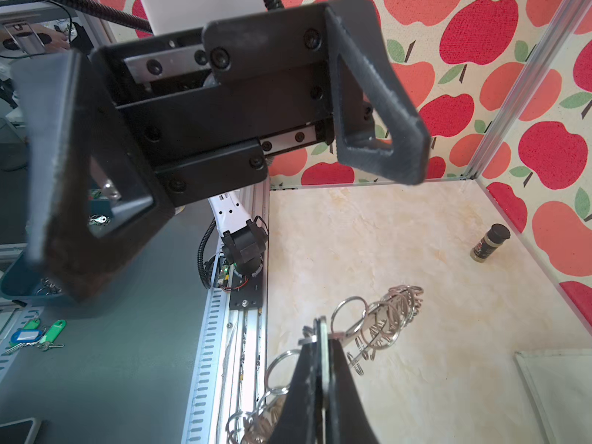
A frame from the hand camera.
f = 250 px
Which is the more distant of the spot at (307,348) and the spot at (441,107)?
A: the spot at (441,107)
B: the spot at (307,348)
A
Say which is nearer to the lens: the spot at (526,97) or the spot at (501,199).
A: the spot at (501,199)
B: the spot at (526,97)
B
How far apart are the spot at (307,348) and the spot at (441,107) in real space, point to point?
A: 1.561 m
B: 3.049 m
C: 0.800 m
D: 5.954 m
C
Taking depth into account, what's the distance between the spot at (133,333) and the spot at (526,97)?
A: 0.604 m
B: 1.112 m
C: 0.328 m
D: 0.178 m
B
